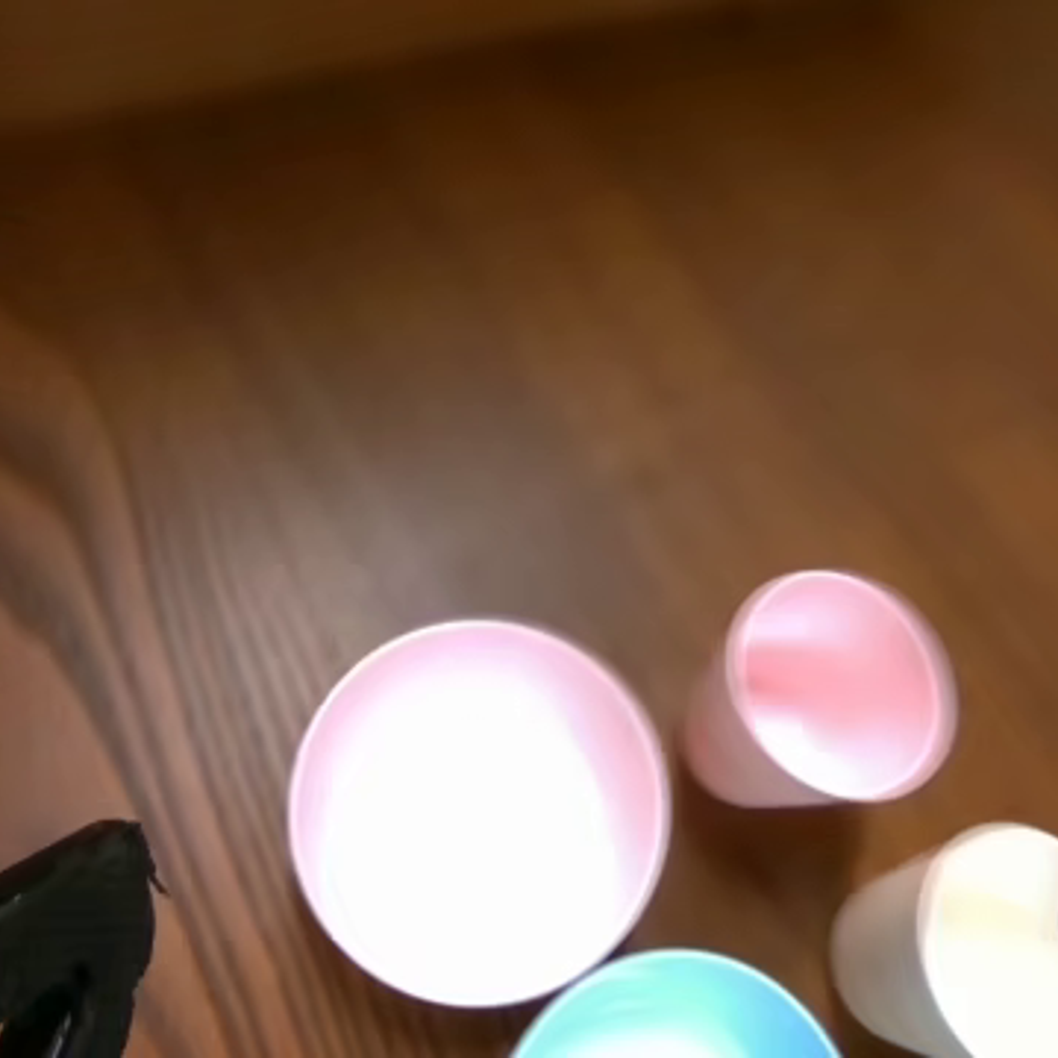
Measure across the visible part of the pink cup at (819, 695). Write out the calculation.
Physical size ≈ 7.9 cm
Edge pixels: (819, 571), (819, 806)
Apparent size = 806 − 571 = 235 px
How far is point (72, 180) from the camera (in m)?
0.416
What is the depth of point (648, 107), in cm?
53.7
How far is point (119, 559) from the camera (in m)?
0.352
